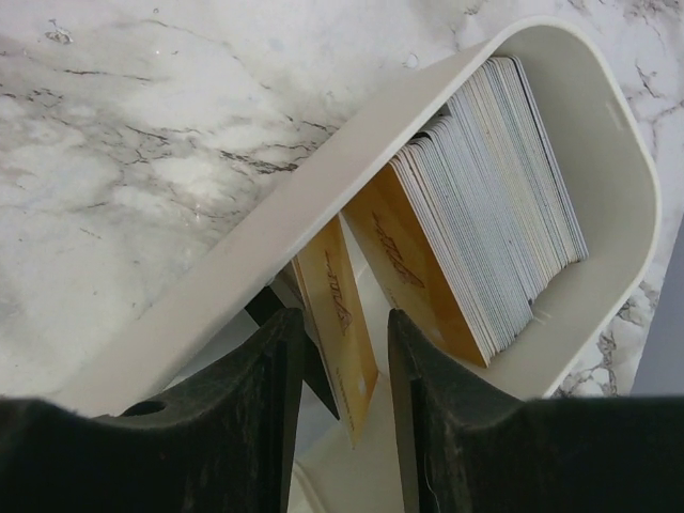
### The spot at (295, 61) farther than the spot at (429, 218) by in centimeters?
3.3

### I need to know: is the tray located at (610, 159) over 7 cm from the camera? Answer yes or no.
Yes

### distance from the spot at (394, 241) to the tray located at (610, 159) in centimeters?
8.1

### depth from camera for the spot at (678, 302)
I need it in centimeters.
30.1

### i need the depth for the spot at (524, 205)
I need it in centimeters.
16.4

